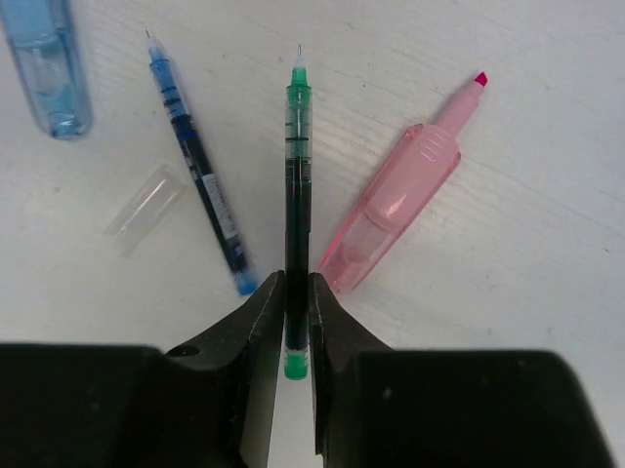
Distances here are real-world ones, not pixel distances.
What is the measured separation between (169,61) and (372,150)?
0.325ft

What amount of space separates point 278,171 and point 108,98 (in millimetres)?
83

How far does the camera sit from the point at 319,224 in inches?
7.11

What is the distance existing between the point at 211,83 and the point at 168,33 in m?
0.028

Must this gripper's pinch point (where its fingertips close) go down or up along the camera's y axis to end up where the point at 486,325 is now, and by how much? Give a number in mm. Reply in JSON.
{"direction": "down", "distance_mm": 26}

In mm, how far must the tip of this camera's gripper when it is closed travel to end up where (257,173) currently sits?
58

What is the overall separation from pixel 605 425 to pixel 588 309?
6.6 cm

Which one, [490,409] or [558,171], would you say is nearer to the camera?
[490,409]

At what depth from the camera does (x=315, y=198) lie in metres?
0.179

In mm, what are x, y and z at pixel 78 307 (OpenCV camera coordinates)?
(-115, 33, 186)

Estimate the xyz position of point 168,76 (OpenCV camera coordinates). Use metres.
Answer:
(-0.064, -0.072, 0.168)

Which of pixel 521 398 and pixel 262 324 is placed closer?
pixel 521 398

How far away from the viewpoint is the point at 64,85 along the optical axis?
16.1 cm

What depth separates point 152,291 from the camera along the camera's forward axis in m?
0.185

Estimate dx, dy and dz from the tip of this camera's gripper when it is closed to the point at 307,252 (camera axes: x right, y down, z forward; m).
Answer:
(0.004, -0.012, -0.005)

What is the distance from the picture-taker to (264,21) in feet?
0.547

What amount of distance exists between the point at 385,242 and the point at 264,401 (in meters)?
0.102

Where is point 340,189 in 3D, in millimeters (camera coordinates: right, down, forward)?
(13, -23, 178)

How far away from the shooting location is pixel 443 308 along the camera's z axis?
188 millimetres

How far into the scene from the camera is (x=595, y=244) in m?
0.184

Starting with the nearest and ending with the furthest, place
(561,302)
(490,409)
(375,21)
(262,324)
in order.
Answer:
(490,409), (262,324), (375,21), (561,302)

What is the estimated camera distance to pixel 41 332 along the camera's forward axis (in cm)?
18.8

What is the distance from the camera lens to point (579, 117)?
0.175 metres

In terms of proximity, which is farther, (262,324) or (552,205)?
(552,205)

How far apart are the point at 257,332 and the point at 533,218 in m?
0.154

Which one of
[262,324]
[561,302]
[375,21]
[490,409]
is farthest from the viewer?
[561,302]

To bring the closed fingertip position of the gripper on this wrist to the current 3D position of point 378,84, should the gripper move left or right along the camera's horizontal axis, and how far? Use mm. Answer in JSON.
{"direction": "right", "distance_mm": 36}
